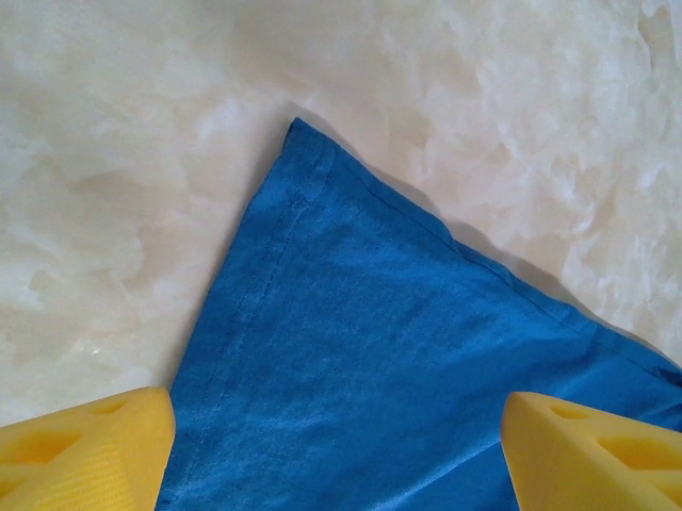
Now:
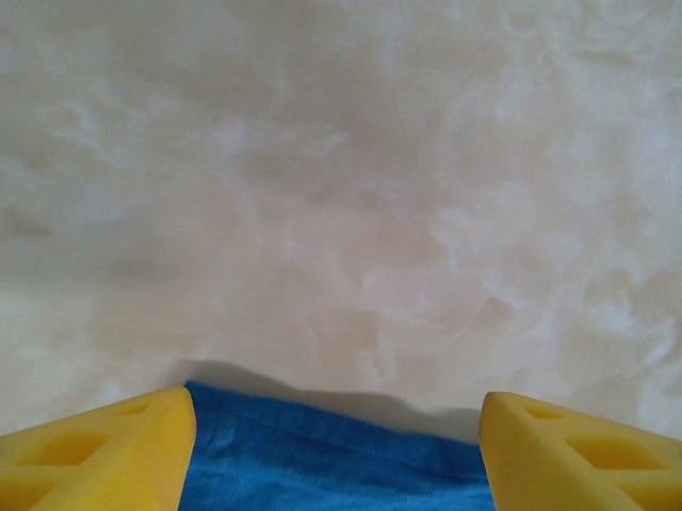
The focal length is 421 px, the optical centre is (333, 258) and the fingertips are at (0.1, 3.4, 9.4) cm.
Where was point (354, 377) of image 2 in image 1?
[406, 168]
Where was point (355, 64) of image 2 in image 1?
out of view
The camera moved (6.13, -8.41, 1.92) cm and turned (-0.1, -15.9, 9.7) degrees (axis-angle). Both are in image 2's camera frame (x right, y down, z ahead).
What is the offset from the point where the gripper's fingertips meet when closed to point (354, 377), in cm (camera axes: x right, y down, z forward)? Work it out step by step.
Same point in image 1: (406, 168)
Lens distortion: small
Corrected for the turn = (406, 168) rotated by (0.1, 15.9, -9.7) degrees = (517, 137)
Shift in y = 137 − 377 = -240 px
Pixels from centre = 137 − 258 = -121 px
Depth = (focal length × move down − pixels from centre × move ahead) ÷ shift = (421 × (-8.41) − (-121) × 1.92) ÷ (-240) = (-3540.61 − (-232.32)) ÷ (-240) = -3308.29 ÷ (-240) = 13.8 cm
Right of the camera = (x − centre x) × depth ÷ focal length = (354 − 333) × 13.8 ÷ 421 = 0.7 cm
Down from the camera = (y − centre y) × depth ÷ focal length = (377 − 258) × 13.8 ÷ 421 = 3.9 cm
Offset = (right, down, depth) − fingertips = (0.7, 3.9, 13.8) − (0.1, 3.4, 9.4) = (0.6, 0.5, 4.4) cm
If I closed now, would that point be between the fingertips? no
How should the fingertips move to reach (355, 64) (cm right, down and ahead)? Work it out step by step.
Same point in image 1: out of view, so can't triangulate
Depth by eye ≈ 12.4 cm
Right of the camera = (x − centre x) × depth ÷ focal length = (355 − 333) × 12.4 ÷ 421 = 0.6 cm
Down from the camera = (y − centre y) × depth ÷ focal length = (64 − 258) × 12.4 ÷ 421 = -5.7 cm
Offset = (right, down, depth) − fingertips = (0.6, -5.7, 12.4) − (0.1, 3.4, 9.4) = (0.5, -9.1, 3.0) cm
If I closed now, would that point be between the fingertips? no
